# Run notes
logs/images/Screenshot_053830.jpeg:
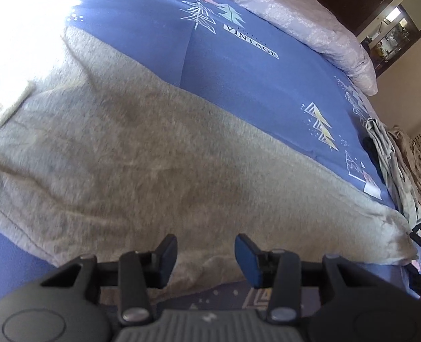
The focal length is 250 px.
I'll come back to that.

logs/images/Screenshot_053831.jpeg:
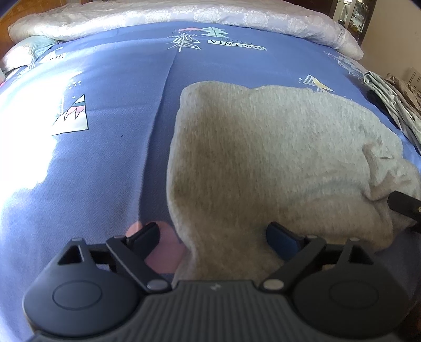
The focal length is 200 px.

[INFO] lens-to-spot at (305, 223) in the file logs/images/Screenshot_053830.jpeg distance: 27.8 cm
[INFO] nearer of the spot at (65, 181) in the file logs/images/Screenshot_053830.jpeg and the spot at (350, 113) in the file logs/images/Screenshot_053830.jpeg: The spot at (65, 181) in the file logs/images/Screenshot_053830.jpeg
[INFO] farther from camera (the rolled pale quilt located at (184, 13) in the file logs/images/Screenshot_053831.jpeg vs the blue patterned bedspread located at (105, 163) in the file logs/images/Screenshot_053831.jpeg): The rolled pale quilt
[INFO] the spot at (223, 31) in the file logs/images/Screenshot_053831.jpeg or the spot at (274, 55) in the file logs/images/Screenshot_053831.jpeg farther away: The spot at (223, 31) in the file logs/images/Screenshot_053831.jpeg
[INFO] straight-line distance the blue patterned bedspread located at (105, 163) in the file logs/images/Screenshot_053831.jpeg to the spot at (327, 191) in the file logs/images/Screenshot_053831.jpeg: 21.6 cm
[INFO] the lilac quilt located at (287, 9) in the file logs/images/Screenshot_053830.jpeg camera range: 71.5 cm
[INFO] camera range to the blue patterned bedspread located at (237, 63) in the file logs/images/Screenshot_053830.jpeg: 44.2 cm
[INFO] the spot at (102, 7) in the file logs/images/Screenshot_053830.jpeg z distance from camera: 34.2 cm
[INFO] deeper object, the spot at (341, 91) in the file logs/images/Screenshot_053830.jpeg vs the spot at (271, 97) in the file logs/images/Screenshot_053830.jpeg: The spot at (341, 91) in the file logs/images/Screenshot_053830.jpeg
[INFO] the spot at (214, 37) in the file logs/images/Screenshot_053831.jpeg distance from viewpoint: 46.7 cm
